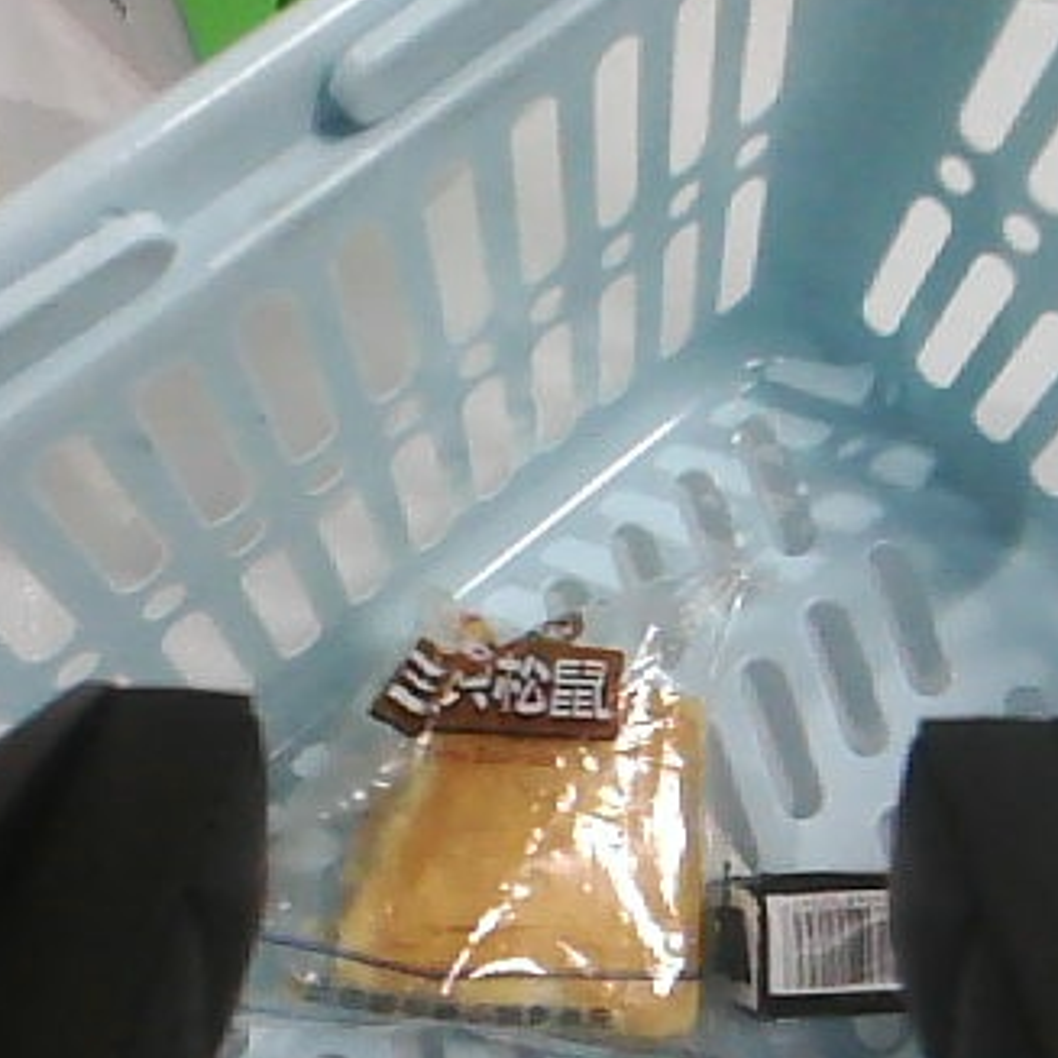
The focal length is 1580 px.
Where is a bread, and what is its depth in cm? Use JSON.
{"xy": [525, 871], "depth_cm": 32.5}
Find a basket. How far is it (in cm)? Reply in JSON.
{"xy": [920, 179], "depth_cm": 34.4}
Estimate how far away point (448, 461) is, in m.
0.347
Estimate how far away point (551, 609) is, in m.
0.389
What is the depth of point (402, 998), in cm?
31.8
